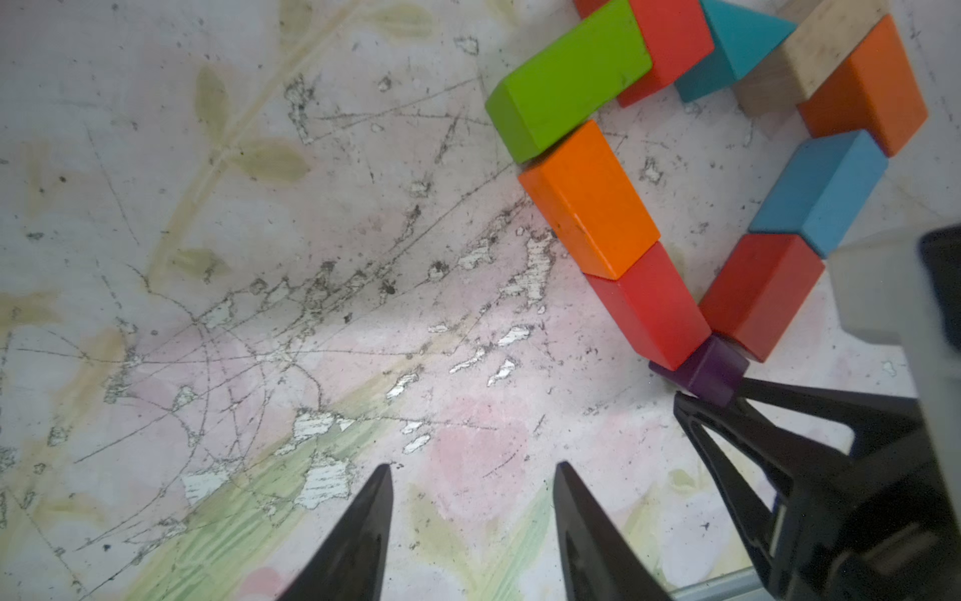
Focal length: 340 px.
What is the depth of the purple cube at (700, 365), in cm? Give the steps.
True size ≈ 3.1 cm
Edges: (686, 390), (718, 336)
Size in the image = √((718 − 686)² + (390 − 336)²) = 63 px
Depth = focal length × true size ÷ size in the image = 340 × 3.1 ÷ 63 = 16.7 cm
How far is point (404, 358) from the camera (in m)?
0.168
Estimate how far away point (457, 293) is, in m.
0.168
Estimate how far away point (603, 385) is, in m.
0.197
